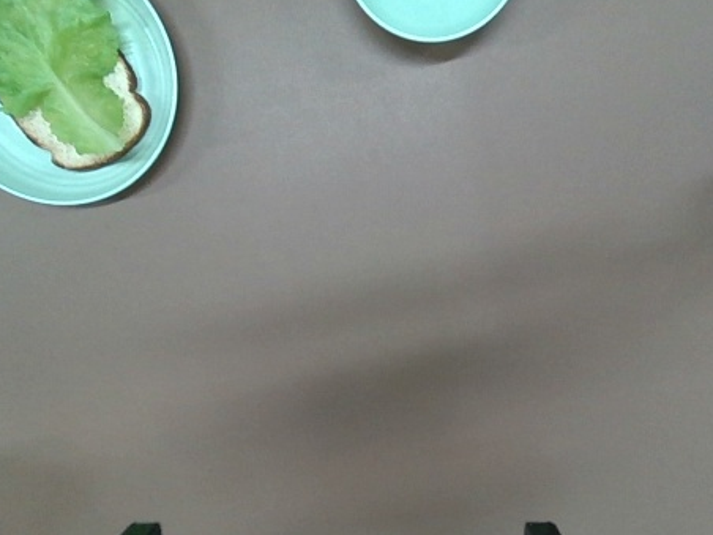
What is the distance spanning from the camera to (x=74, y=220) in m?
0.55

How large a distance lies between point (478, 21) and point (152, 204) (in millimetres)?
308

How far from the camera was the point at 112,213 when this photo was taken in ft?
1.78

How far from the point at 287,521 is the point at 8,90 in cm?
44.9

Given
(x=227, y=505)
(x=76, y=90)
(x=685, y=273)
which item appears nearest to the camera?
(x=76, y=90)

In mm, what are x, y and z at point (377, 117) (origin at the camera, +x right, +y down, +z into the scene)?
(18, -126, 523)

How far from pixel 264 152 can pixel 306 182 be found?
4.4cm

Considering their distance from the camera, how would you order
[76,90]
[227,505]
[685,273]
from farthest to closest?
1. [227,505]
2. [685,273]
3. [76,90]

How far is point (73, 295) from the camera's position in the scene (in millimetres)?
556

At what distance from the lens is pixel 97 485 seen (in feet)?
1.92

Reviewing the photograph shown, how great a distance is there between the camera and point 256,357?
56.0cm

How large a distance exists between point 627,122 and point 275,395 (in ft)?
1.29

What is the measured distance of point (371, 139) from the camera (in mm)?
526

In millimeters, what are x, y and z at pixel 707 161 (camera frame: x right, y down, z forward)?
(304, -92, 520)

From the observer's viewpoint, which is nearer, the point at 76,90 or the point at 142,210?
the point at 76,90

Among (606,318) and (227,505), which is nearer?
(606,318)

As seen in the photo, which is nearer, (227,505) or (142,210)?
(142,210)

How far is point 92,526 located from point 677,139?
652mm

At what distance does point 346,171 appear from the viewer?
53.1 centimetres

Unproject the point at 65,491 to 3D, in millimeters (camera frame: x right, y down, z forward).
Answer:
(-282, 217, 588)

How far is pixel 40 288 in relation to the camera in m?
0.56

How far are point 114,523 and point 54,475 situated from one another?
73 millimetres

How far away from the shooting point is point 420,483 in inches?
22.67
